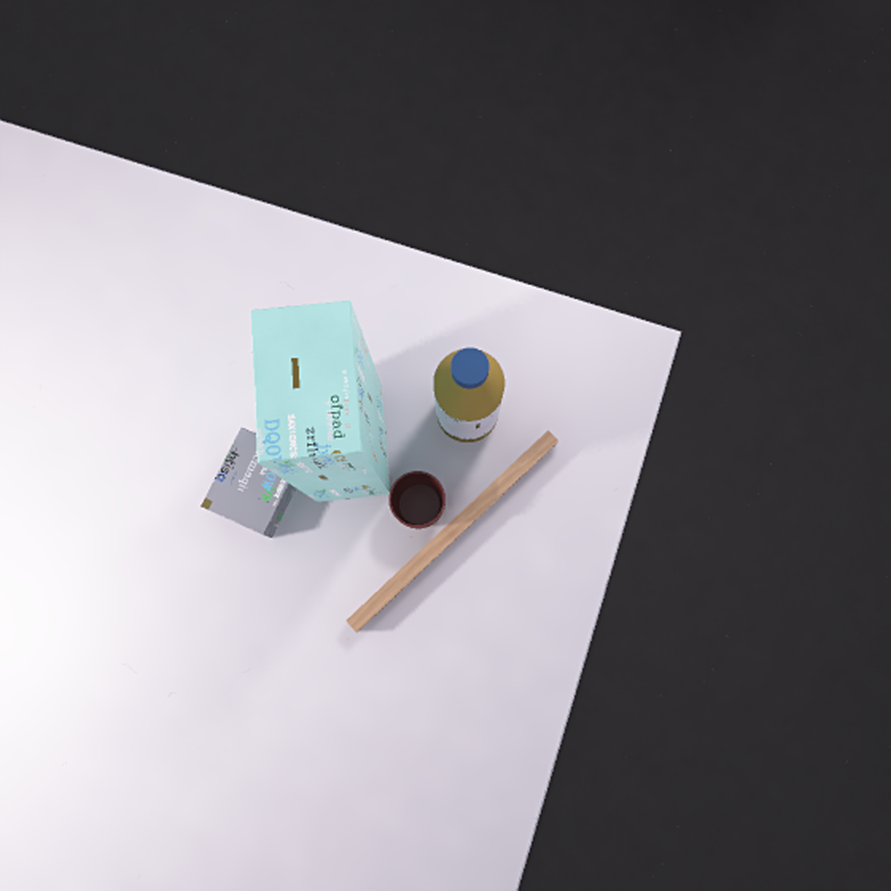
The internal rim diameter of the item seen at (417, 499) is 0.05 m.
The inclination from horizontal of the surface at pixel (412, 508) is 0 deg.
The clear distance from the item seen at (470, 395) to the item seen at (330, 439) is 0.05 m.
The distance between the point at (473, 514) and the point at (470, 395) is 0.13 m.
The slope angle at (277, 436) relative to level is 0 deg.
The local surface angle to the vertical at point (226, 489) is 90 deg.
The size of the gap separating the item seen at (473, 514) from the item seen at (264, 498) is 0.11 m.
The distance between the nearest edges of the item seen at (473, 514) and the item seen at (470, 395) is 0.04 m.
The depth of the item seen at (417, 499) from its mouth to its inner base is 0.04 m.
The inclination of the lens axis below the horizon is 78 deg.
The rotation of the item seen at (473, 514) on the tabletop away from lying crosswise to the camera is 43 deg.
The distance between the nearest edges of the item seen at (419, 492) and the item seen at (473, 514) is 0.01 m.
